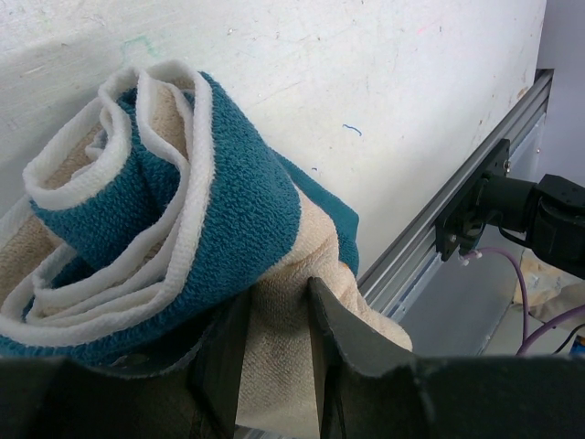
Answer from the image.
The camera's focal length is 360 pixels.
**Question:** Check: the point at [145, 292] nearer than 7 inches to camera? Answer yes or no.
**Answer:** Yes

**Question:** How far does the point at [143, 76] lie from the point of view of this shot? Report lengths in inches.
**Answer:** 4.0 inches

**Question:** Give me the range from the camera to the point at [201, 163]. Report lengths in inches.
**Answer:** 3.5 inches

**Question:** The point at [159, 188] vs the point at [314, 118], which is nearer the lens?
**Answer:** The point at [159, 188]

**Question:** How far away does the point at [101, 18] sit from the point where this was shot? Report lengths in inches.
**Answer:** 5.0 inches

**Question:** Let me check the distance from the point at [246, 267] to the point at [201, 163]. Report lengths in inches.
**Answer:** 1.2 inches

